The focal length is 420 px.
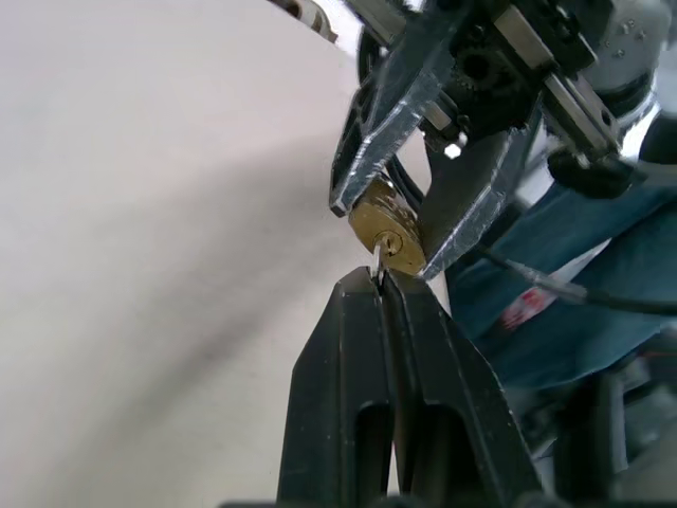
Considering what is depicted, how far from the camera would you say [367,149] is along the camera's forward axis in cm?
9.5

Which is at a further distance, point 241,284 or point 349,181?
point 241,284

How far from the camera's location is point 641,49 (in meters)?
0.21

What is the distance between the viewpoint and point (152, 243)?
23.0 cm

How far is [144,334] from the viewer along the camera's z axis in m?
0.20

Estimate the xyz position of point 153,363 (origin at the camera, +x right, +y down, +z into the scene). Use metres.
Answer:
(-0.083, 0.049, 0.190)

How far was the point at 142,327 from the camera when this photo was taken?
19.8 centimetres

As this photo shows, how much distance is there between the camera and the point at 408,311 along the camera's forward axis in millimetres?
73

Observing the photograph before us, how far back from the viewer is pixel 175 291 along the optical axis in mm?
219

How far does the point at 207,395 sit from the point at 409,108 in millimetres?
157

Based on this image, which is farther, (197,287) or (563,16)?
(197,287)

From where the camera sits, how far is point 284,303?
0.25m

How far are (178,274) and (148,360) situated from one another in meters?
0.05

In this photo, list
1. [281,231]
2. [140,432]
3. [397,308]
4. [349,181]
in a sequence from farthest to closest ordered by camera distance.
[281,231]
[140,432]
[349,181]
[397,308]

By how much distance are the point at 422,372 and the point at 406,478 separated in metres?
0.02

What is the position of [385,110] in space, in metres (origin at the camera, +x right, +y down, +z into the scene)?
(0.011, -0.033, 0.095)

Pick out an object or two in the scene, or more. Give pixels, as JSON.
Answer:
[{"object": "thin key", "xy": [379, 262]}]
